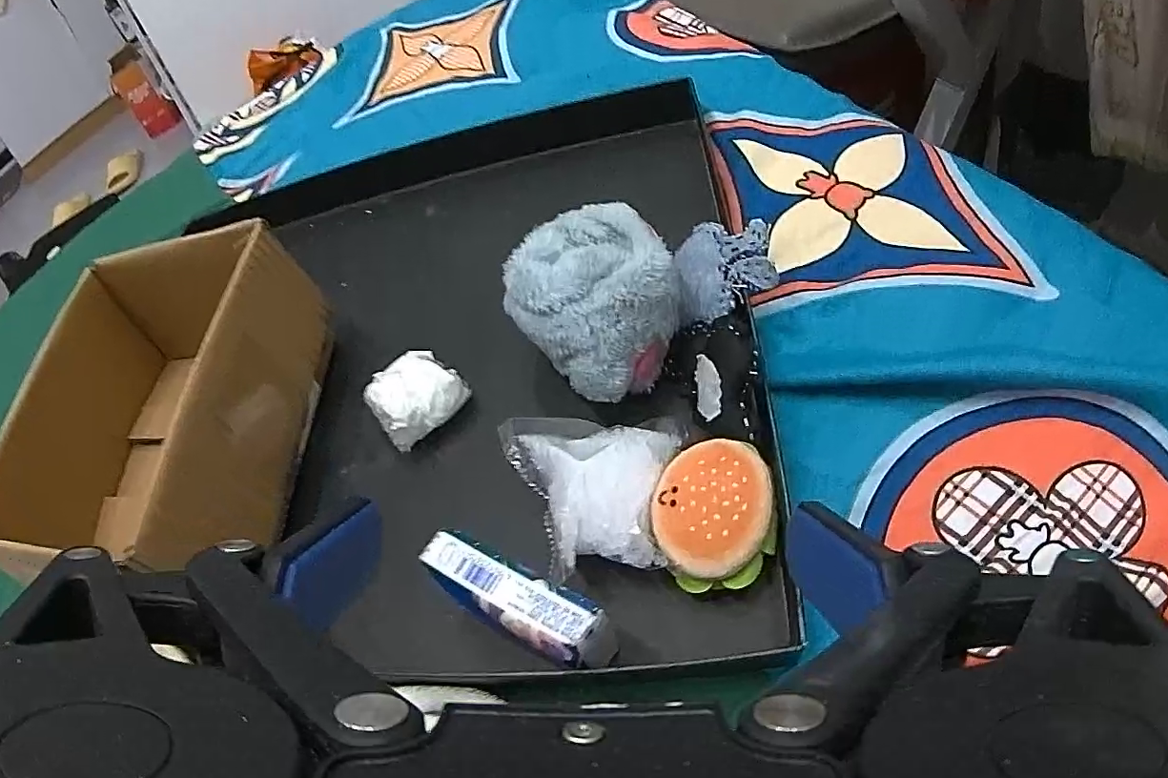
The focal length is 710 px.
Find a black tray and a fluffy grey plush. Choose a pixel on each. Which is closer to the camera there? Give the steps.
Black tray: at (406, 238), depth ≈ 46.6 cm
Fluffy grey plush: at (591, 286), depth ≈ 30.8 cm
Comparison: 30.8 < 46.6
Closer to the camera: fluffy grey plush
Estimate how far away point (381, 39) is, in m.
0.725
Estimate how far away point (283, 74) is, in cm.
141.0
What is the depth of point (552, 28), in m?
0.618
